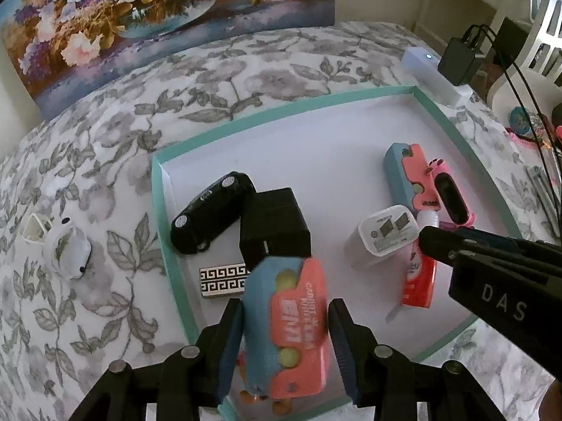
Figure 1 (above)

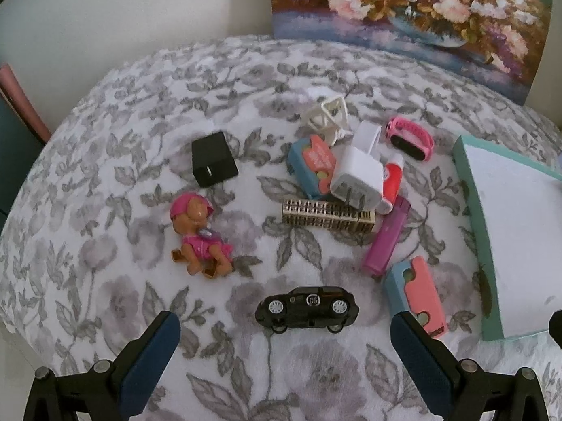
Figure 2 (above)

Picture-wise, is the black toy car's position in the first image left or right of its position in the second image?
left

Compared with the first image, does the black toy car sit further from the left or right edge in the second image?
left

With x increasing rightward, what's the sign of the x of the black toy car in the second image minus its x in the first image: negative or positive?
positive

